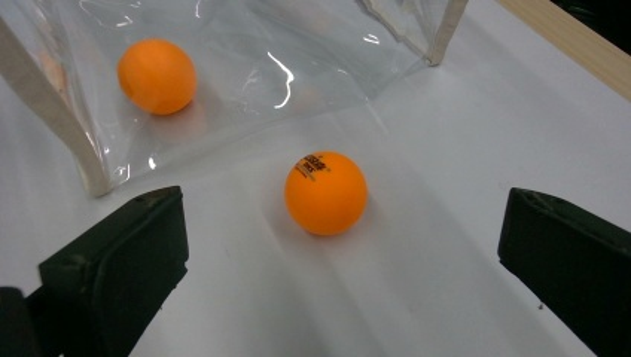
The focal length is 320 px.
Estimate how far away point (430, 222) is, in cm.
17.5
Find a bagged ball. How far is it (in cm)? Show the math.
Location: (157, 75)
Edge pixels: (133, 101), (183, 51)
Apparent size = √((183 − 133)² + (101 − 51)²) = 71 px
True size ≈ 3.9 cm
Depth = focal length × true size ÷ apparent size = 320 × 3.9 ÷ 71 = 17.6 cm
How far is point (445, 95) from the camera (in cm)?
22.4
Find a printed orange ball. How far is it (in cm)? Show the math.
Location: (325, 194)
Edge pixels: (284, 194), (368, 194)
Apparent size = 368 − 284 = 84 px
True size ≈ 3.8 cm
Depth = focal length × true size ÷ apparent size = 320 × 3.8 ÷ 84 = 14.5 cm
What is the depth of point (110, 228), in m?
0.06
